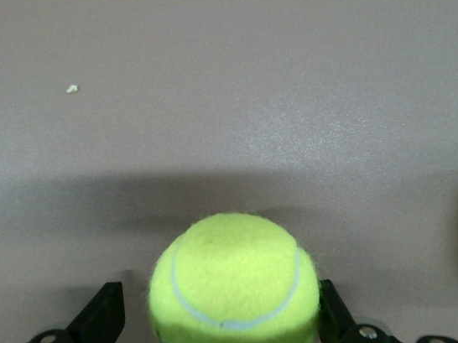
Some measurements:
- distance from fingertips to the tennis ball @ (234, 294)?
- I estimate 6.0 cm.
